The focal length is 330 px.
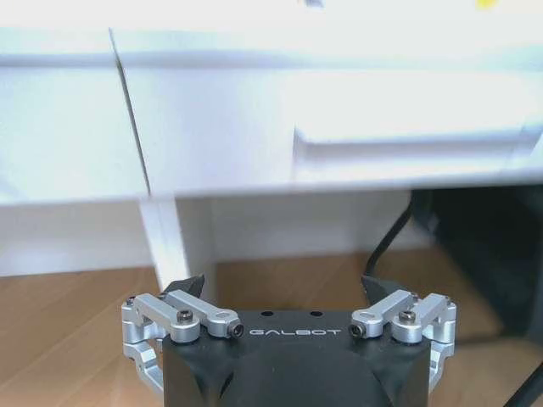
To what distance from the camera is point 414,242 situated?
3.598ft

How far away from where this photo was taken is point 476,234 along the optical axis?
53.5 centimetres
